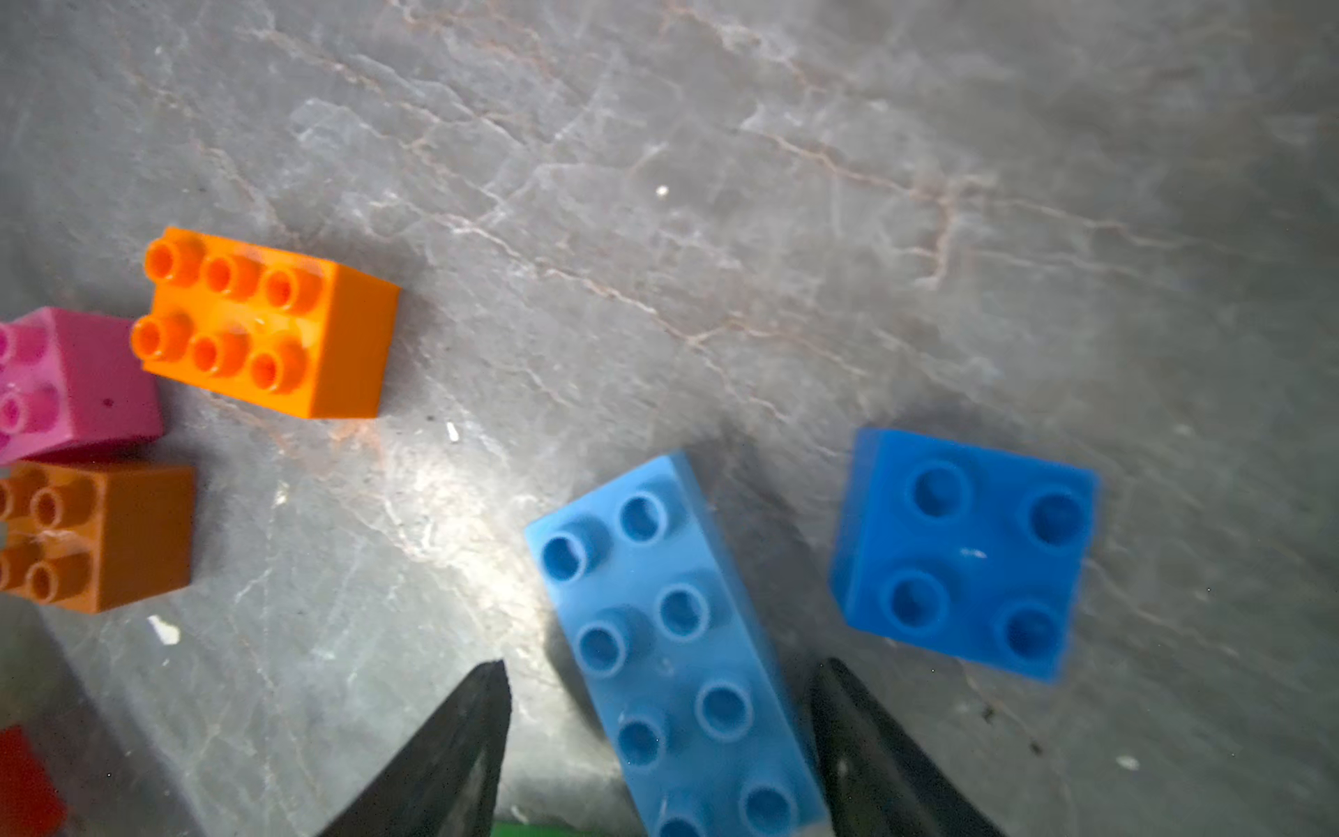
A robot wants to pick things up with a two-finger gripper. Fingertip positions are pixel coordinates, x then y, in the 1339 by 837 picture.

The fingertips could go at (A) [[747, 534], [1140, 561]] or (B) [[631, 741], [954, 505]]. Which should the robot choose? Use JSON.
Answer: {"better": "A", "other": "finger_hits_object"}

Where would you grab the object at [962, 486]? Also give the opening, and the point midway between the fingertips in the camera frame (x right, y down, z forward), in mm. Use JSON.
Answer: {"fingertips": [[785, 494], [1102, 575]], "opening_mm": 55, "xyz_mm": [52, 20, 87]}

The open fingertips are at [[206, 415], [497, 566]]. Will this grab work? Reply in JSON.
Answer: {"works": false, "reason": "slips"}

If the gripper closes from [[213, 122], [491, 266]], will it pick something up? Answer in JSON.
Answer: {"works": false, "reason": "misses"}

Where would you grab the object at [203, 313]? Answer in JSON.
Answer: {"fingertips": [[272, 444], [315, 213]]}

